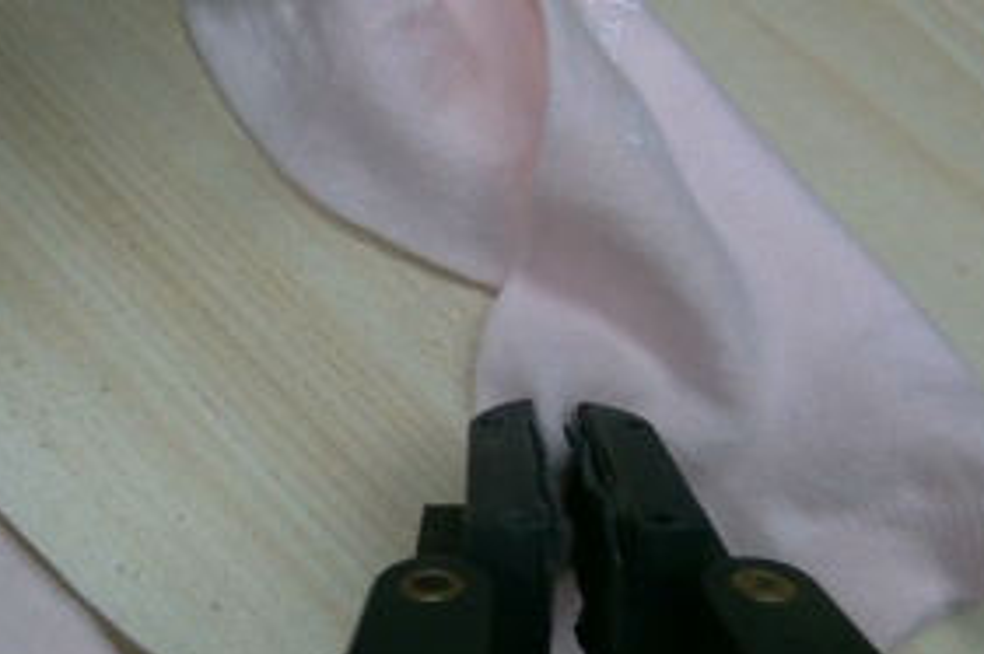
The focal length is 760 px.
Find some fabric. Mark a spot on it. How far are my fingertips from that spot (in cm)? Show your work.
Where the fingertips would meet: at (549, 463), depth ≈ 11.2 cm
Fabric: at (513, 131), depth ≈ 11.6 cm
Forward = object depth − fingertip depth = 11.6 − 11.2 = 0.4 cm
Right of the fingertips ≈ -0.5 cm
Down from the fingertips ≈ -5.0 cm
Straight-line distance = √(forward² + right² + down²) = √(0.4² + (-0.5)² + (-5.0)²) = 5.0 cm
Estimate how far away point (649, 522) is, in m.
0.070
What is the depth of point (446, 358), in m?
0.118
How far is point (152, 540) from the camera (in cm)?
11.2
